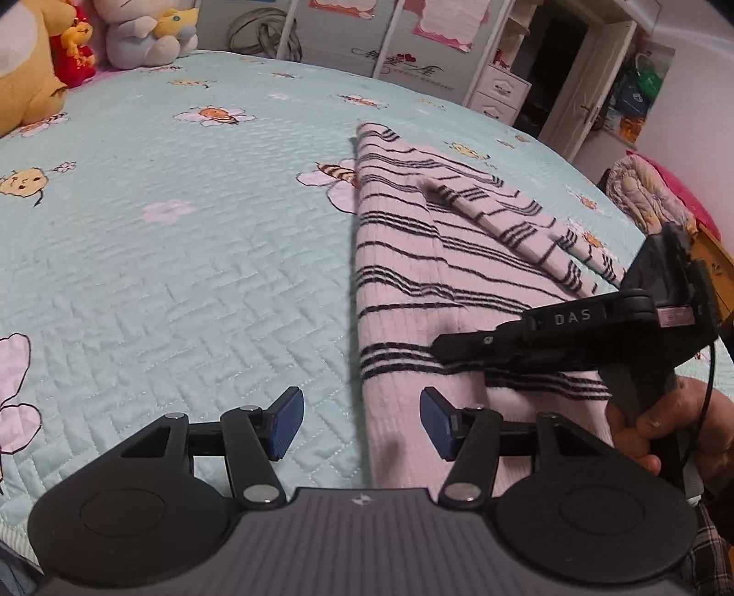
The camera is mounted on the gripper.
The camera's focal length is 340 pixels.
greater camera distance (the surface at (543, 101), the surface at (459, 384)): The surface at (543, 101)
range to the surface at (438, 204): 42.7 cm
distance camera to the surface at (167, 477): 5.9 cm
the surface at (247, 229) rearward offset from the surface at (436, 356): 7.8 cm
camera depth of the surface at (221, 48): 172.0 cm
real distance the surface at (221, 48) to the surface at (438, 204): 239.8 cm
